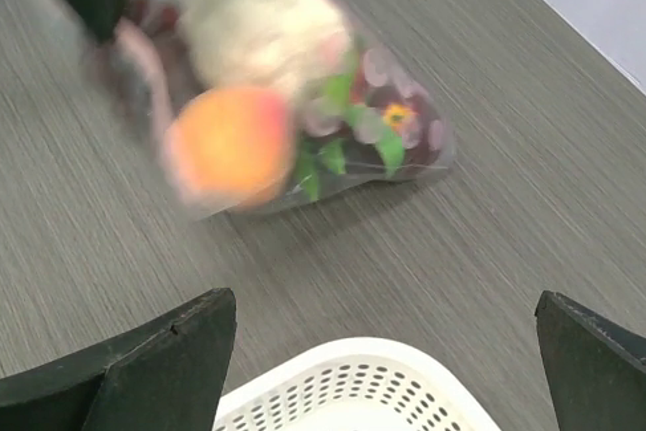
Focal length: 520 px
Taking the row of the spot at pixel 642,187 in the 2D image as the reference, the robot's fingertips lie below it.
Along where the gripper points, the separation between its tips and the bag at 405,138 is 243 mm.
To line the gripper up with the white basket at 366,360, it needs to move 14 mm left.
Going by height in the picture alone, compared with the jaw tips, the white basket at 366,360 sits lower.
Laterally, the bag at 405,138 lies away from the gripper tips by 11 mm right.
